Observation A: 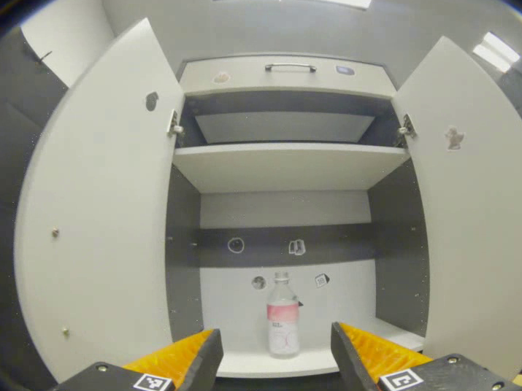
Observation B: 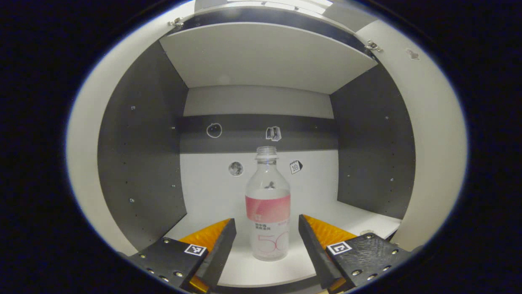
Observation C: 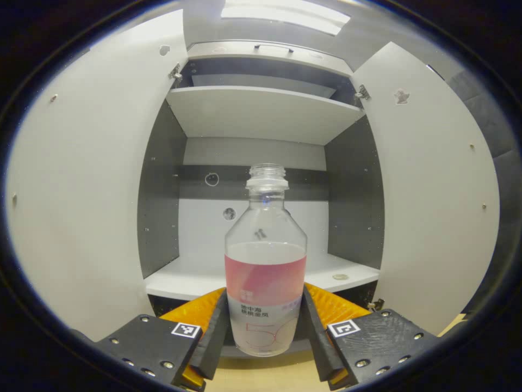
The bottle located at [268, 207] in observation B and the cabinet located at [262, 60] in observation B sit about 13.6 inches from each other.
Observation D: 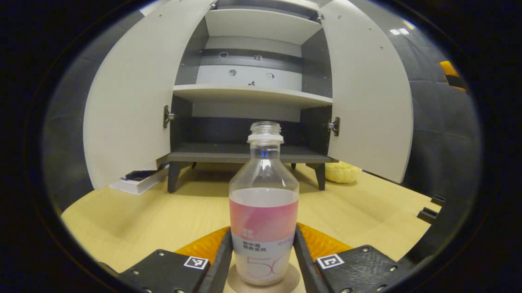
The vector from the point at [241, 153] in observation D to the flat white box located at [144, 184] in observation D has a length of 13.4 inches.
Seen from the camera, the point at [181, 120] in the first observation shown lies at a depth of 18.8 inches.
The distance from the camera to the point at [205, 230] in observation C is 19.3 inches.
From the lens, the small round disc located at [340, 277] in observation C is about 12.7 inches away.
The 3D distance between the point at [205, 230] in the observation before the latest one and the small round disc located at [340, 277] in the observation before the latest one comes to 15.5 inches.
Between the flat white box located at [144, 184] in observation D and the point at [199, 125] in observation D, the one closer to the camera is the flat white box located at [144, 184] in observation D.
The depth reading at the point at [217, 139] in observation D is 22.4 inches.
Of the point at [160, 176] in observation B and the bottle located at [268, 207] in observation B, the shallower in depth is the bottle located at [268, 207] in observation B.
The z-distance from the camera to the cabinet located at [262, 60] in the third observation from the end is 10.4 inches.
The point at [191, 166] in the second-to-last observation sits 20.1 inches from the camera.
